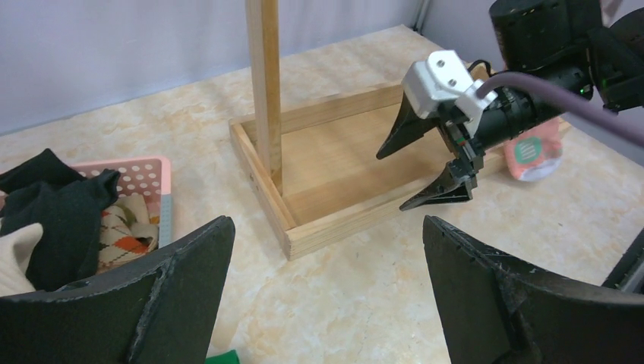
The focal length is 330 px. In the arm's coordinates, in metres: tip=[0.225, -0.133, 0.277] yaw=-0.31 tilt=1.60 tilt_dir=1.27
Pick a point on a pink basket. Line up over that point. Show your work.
Pink basket: at (143, 171)
Spot straight below the gripper: below the picture
Error right in the picture ≈ -0.213 m
Error up in the picture ≈ 0.194 m
Picture right, in the arm's axes = (cos(yaw), sin(yaw)) = (cos(-0.31), sin(-0.31)) = (0.952, -0.305)
Picture up, in the arm's axes = (-sin(yaw), cos(yaw)) = (0.305, 0.952)
Move = error right · picture right + error up · picture up = -0.213 · (0.952, -0.305) + 0.194 · (0.305, 0.952) = (-0.144, 0.250) m
Goal = tip + move = (0.225, -0.133) + (-0.144, 0.250) = (0.081, 0.117) m
Distance to move = √((-0.144)² + 0.250²) = 0.289 m
Lined up before moving (within 0.02 m)? 0.289 ≥ 0.02, so no
